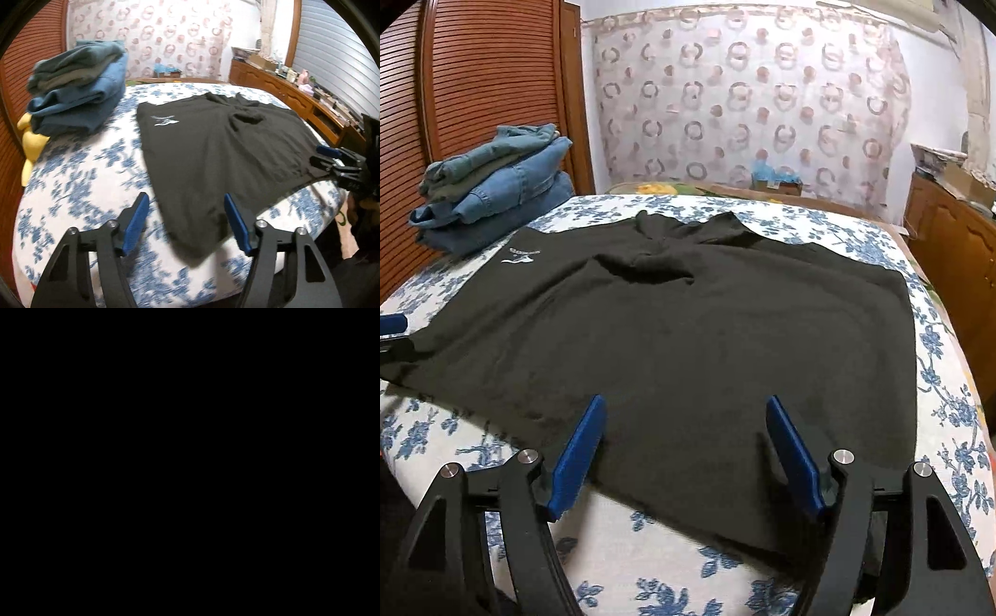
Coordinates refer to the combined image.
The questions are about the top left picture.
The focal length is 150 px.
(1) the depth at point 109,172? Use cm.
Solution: Point 109,172 sits about 16 cm away.
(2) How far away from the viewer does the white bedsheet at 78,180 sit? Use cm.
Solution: 14 cm, roughly.
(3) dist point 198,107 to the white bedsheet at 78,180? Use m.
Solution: They're about 0.24 m apart.
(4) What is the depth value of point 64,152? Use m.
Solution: That's 0.17 m.
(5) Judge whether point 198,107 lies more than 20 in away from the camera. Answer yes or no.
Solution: No
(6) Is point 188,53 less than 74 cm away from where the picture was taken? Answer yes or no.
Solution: No
